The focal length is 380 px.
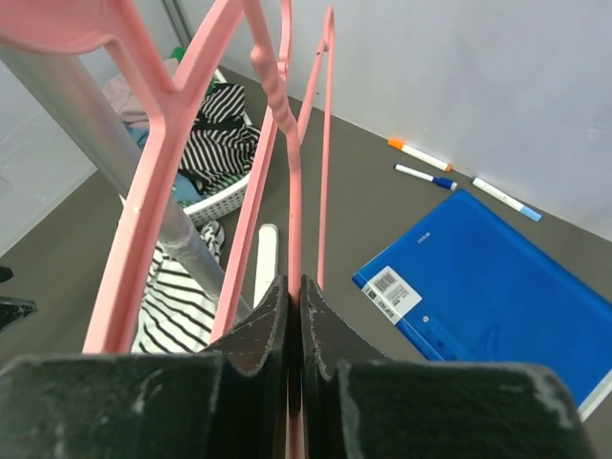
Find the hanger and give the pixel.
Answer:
(288, 183)

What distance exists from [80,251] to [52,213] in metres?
0.118

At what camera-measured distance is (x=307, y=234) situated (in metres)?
0.624

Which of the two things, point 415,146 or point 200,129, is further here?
point 415,146

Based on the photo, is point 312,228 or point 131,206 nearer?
point 131,206

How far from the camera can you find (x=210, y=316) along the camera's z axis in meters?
0.521

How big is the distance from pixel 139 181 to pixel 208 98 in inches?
21.60

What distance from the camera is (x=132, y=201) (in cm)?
12.5

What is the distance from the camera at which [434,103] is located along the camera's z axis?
1.883ft

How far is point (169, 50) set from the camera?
0.819 metres

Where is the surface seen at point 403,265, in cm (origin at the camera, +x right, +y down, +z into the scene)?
(14.8, 5.0, 57.2)

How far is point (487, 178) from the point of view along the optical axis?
2.045 ft

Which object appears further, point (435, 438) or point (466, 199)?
point (466, 199)

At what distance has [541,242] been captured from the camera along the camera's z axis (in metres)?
0.578

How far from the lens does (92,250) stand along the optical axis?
65.1 cm

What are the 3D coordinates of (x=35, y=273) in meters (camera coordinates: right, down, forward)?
(-0.468, 0.071, 0.641)

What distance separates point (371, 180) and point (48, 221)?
1.971 ft

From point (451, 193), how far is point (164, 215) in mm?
540
